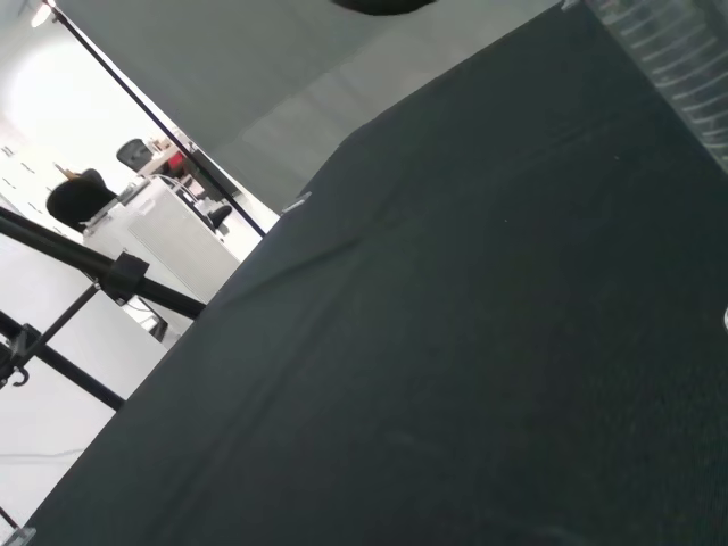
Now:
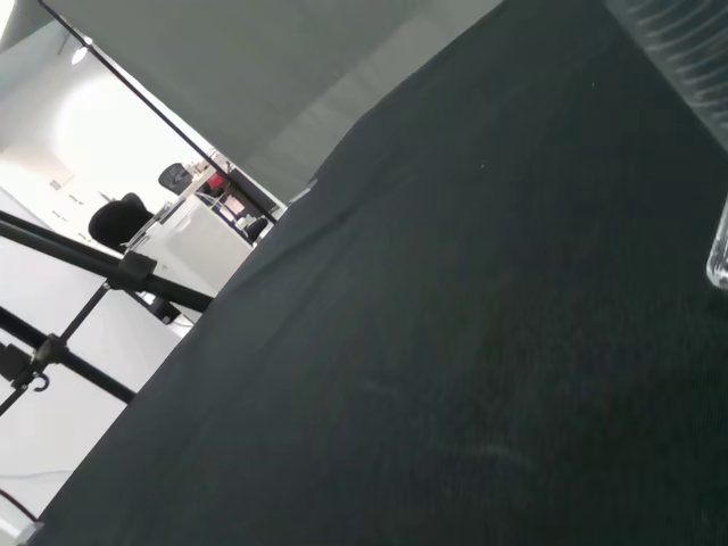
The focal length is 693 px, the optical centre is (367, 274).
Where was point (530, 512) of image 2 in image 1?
out of view
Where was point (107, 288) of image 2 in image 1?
[98, 288]
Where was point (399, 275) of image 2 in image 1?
[424, 326]
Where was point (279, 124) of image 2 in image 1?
[253, 115]
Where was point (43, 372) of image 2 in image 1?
[24, 367]
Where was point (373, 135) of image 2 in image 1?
[371, 157]
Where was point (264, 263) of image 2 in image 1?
[260, 280]
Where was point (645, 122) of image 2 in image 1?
[675, 217]
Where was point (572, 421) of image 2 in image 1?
[631, 518]
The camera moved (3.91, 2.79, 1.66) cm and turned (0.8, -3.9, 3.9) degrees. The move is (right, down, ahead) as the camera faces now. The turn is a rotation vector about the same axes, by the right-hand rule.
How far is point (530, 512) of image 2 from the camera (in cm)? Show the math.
Same point in image 1: out of view, so can't triangulate
Estimated depth: about 15.5 cm
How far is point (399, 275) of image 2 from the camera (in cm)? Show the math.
Same point in image 1: (424, 326)
Lens distortion: small
With the camera's turn undone = (424, 326) rotated by (-0.8, 3.9, -3.9) degrees = (476, 331)
Parallax in x = 476 - 399 = 77 px
Pixels from centre = 476 - 367 = 109 px
Depth = (focal length * move right - pixels from centre * move ahead) / parallax = (693 * 3.91 - 109 * 1.66) / 77 = (2709.63 - 180.94) / 77 = 2528.69 / 77 = 32.8 cm
